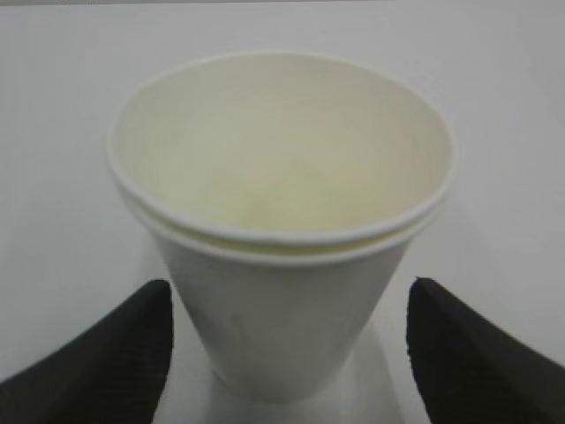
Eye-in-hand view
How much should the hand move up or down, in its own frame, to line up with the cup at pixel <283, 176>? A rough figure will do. up: 0.03 meters
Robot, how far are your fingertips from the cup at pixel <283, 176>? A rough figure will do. 0.05 meters
